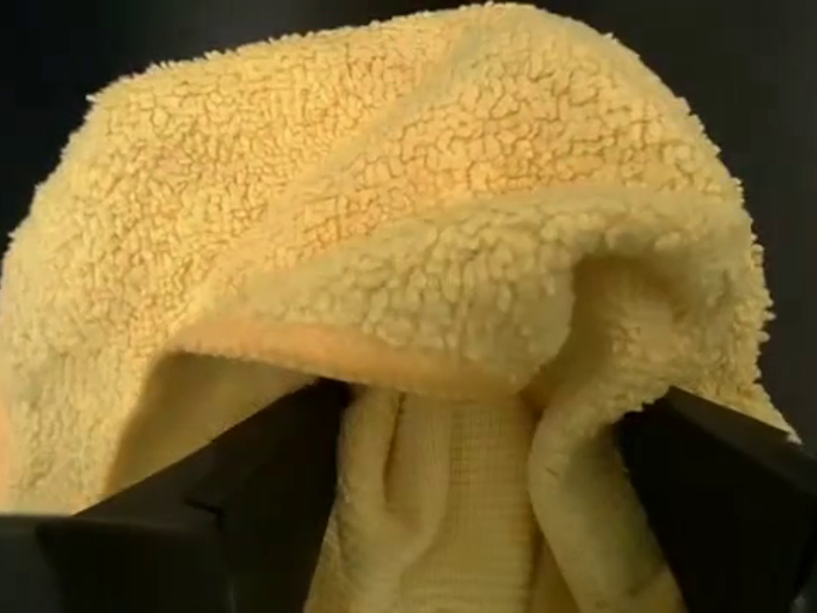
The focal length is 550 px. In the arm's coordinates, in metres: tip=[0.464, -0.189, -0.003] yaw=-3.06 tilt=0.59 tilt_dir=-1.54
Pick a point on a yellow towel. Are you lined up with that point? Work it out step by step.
Yellow towel: at (407, 205)
Going straight down, the gripper lands at: (479, 408)
Gap right in the image ≈ -0.014 m
Gap up in the image ≈ 0.026 m
Image right, in the arm's axes = (cos(yaw), sin(yaw)) = (cos(-3.06), sin(-3.06)) = (-0.997, -0.082)
Image up, in the arm's axes = (-sin(yaw), cos(yaw)) = (0.082, -0.997)
Move = gap right × image right + gap up × image up = -0.014 × (-0.997, -0.082) + 0.026 × (0.082, -0.997) = (0.016, -0.025) m
New position = tip + move = (0.464, -0.189) + (0.016, -0.025) = (0.480, -0.214) m
Length of the move = √(0.016² + (-0.025)²) = 0.030 m
Lined up (within 0.02 m)? 0.030 ≥ 0.02, so no
